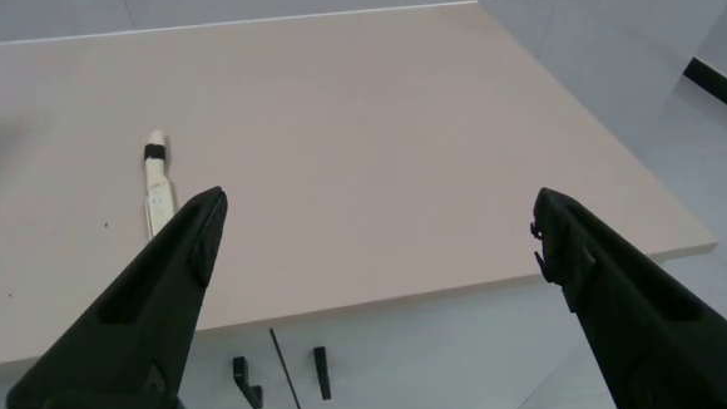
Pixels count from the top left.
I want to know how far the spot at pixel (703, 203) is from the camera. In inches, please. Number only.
57.7
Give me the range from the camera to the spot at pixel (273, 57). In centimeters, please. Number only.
55.6
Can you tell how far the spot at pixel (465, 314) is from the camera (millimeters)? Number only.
400
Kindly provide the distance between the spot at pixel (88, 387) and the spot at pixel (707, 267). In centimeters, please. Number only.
168.9
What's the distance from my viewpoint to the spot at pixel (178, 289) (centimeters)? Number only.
8.6
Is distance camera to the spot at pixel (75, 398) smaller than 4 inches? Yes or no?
yes
